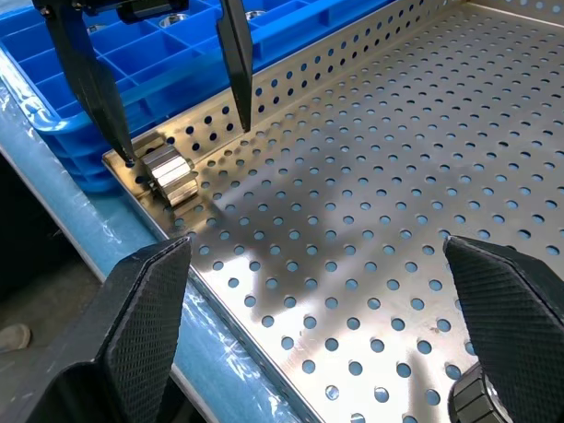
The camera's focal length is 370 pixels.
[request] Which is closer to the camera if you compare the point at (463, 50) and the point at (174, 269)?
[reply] The point at (174, 269).
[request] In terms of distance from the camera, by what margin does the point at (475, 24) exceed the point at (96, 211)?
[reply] Roughly 118 millimeters.
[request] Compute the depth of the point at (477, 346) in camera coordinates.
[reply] Roughly 88 millimeters.
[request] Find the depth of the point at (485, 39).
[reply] Roughly 335 millimeters.
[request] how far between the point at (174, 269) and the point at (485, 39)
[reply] Roughly 369 millimeters.
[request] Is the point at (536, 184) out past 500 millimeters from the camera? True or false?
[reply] False.
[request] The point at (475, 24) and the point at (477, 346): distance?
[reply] Roughly 370 millimeters.
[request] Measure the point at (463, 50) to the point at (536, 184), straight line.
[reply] Roughly 169 millimeters.
